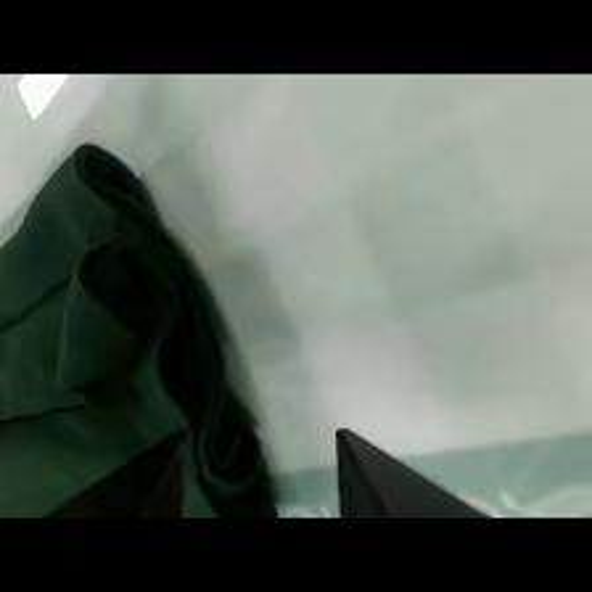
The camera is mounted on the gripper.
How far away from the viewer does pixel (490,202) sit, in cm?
16.2
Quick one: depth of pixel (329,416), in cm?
22.2
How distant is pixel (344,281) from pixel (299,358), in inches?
1.5
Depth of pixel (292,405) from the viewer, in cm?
23.2
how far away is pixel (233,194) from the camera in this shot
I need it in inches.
8.6
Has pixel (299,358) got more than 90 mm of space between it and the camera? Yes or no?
yes
